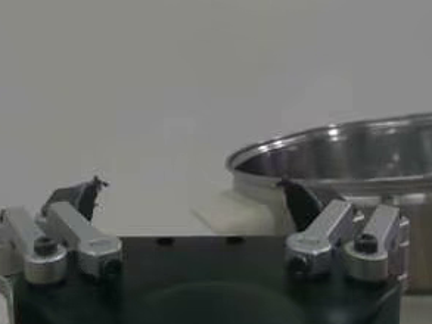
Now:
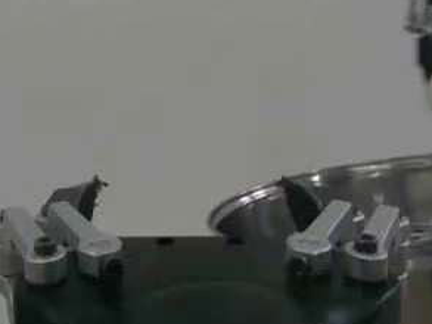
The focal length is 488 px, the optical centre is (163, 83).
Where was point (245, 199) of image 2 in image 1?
[264, 148]
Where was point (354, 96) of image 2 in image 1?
[374, 59]
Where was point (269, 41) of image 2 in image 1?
[291, 1]
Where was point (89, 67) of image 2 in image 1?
[112, 21]
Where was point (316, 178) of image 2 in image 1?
[333, 133]
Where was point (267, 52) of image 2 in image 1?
[289, 12]
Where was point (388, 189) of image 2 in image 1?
[404, 144]
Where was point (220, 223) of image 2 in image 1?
[239, 165]
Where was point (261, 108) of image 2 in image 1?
[281, 67]
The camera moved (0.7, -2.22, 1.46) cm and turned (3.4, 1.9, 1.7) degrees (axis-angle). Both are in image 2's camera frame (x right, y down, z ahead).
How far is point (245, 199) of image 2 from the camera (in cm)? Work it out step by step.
Match in image 1: (264, 148)
Lens distortion: small
With the camera's turn undone = (264, 148) rotated by (-3.4, -1.9, -1.7) degrees = (250, 174)
Shift in y = 174 - 199 = -25 px
Pixels from centre = 174 - 83 = 91 px
Depth = (focal length × move down - pixels from centre × move ahead) / shift = (488 × (-2.22) - 91 × 1.46) / (-25) = (-1083.36 - 132.86) / (-25) = -1216.22 / (-25) = 48.6 cm
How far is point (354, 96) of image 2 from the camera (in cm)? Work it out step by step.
Match in image 1: (374, 59)
Lens distortion: small
With the camera's turn undone = (374, 59) rotated by (-3.4, -1.9, -1.7) degrees = (354, 82)
Shift in y = 82 - 96 = -14 px
Pixels from centre = 82 - 83 = -1 px
Depth = (focal length × move down - pixels from centre × move ahead) / shift = (488 × (-2.22) - (-1) × 1.46) / (-14) = (-1083.36 - (-1.46)) / (-14) = -1081.9 / (-14) = 77.3 cm
